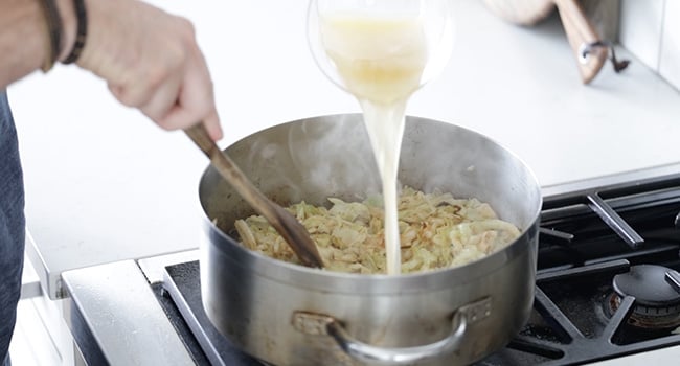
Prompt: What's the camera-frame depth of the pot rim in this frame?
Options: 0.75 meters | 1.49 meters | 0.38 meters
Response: 1.49 meters

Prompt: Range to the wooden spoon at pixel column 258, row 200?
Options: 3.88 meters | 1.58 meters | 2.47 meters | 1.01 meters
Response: 1.58 meters

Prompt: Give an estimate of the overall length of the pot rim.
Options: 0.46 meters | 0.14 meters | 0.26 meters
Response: 0.26 meters

